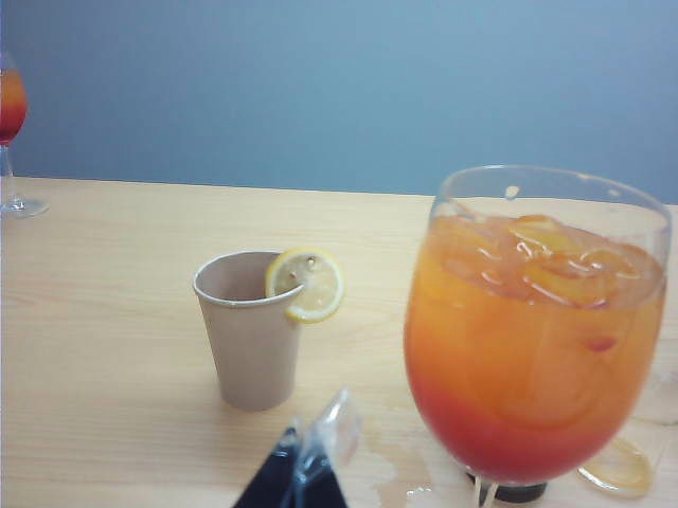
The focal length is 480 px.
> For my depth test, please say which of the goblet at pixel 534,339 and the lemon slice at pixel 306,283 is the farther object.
the lemon slice
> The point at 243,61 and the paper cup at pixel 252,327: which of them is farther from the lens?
the point at 243,61
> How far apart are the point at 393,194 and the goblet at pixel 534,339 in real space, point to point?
about 26.3 inches
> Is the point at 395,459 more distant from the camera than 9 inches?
yes
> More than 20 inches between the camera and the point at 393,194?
yes
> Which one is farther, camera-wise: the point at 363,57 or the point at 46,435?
the point at 363,57
